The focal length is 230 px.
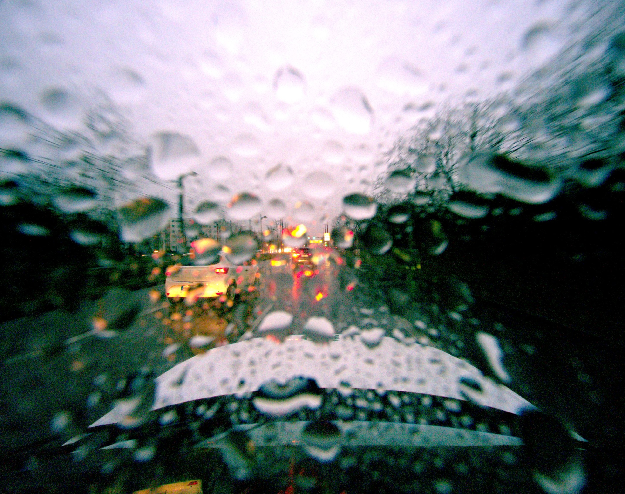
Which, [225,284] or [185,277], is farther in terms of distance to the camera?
[225,284]

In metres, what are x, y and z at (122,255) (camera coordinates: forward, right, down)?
(41.70, -34.67, 1.74)

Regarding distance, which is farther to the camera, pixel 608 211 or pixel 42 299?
pixel 608 211

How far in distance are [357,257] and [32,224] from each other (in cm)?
4550

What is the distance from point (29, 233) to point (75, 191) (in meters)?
24.8

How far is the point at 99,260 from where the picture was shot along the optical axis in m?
34.5

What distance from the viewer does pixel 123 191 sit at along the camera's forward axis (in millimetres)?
10098

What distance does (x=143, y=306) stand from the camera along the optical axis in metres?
5.34

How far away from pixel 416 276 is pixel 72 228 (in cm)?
4831

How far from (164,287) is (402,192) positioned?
54.8 ft

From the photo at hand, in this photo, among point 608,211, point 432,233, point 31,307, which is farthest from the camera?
point 432,233

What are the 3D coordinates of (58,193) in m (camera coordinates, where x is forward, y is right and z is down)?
(19.16, -21.18, -4.21)

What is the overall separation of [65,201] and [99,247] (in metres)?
27.8

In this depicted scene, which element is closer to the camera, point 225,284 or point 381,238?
point 225,284

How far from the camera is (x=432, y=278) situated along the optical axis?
32.1 feet

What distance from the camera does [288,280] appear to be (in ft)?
55.3

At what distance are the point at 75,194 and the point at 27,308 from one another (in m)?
18.5

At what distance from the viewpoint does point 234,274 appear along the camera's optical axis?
683 cm

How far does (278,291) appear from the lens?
8156mm

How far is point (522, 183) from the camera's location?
41.7ft

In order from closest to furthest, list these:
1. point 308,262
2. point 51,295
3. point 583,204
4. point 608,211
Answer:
1. point 51,295
2. point 608,211
3. point 583,204
4. point 308,262

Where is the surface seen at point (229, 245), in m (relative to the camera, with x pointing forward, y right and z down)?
(6.08, -2.28, 0.00)

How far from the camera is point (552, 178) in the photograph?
10305 mm
